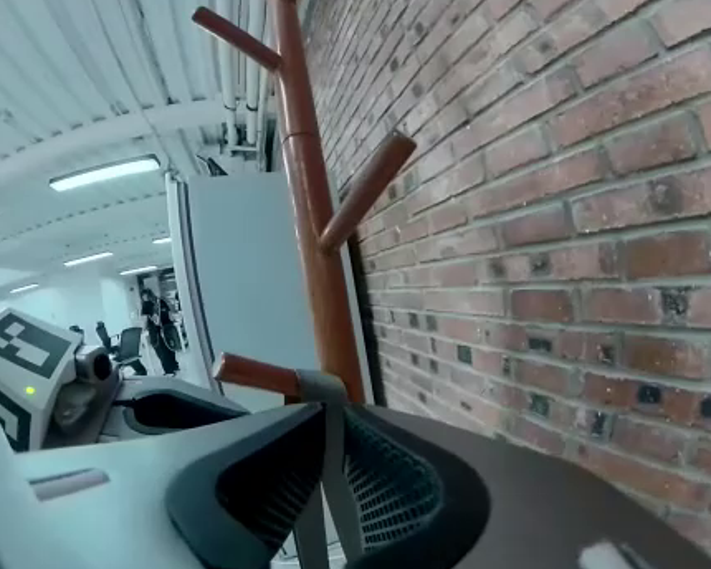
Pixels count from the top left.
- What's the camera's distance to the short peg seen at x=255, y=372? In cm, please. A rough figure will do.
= 13
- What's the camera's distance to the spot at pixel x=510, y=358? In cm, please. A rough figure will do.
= 40
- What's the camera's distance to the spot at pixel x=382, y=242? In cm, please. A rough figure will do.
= 74
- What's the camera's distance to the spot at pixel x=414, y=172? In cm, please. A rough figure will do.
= 55
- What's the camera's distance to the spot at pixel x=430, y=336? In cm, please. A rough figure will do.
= 61
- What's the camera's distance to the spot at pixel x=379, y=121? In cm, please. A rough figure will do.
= 62
